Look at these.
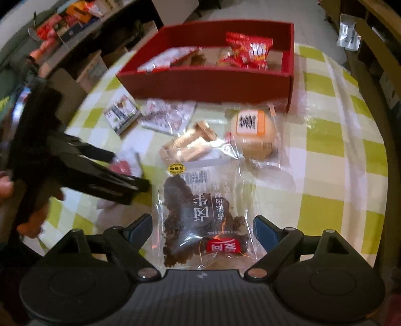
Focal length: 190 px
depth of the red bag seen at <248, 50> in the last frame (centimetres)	22.3
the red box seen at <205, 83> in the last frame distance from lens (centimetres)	23.1
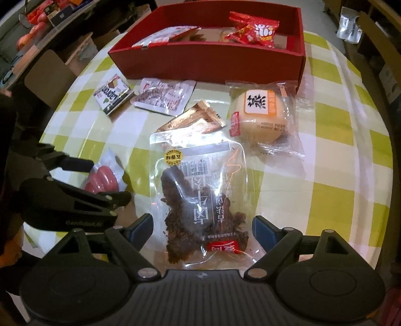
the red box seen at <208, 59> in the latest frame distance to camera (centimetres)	19.7
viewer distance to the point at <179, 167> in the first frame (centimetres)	15.1
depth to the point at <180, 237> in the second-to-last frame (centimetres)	13.2
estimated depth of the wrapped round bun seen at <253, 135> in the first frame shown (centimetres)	18.5
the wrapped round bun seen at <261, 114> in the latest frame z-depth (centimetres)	16.2
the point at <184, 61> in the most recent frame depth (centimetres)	21.1
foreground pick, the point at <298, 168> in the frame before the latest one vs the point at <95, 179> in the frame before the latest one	point at <95, 179> in the frame before the latest one
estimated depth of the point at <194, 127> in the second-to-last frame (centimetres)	25.5
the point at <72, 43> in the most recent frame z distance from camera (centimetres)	42.8
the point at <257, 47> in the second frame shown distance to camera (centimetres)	15.7
